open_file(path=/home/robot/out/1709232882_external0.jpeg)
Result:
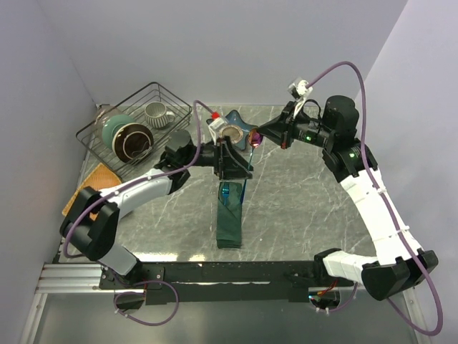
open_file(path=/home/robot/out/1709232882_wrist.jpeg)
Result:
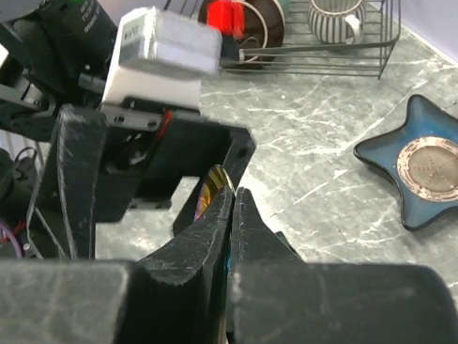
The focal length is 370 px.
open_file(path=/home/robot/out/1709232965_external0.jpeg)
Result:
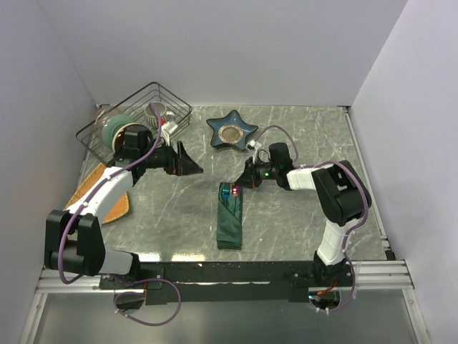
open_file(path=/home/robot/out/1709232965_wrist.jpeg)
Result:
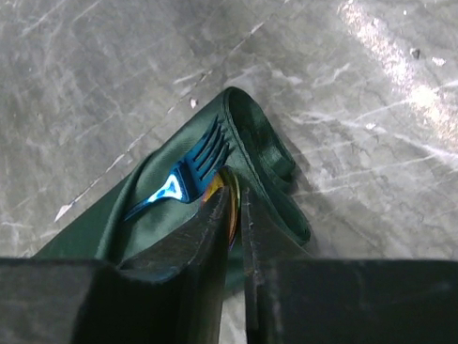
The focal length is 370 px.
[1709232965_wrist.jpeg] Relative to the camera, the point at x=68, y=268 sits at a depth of 4.0 cm.
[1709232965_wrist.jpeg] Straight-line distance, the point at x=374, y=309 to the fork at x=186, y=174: 16.4 cm.
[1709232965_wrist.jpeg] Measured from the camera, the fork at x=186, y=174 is 19.1 cm away.
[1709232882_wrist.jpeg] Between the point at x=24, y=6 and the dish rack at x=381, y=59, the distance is 58.1 cm.
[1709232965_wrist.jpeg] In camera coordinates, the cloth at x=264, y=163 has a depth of 16.7 cm.
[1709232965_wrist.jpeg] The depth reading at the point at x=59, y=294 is 3.7 cm.
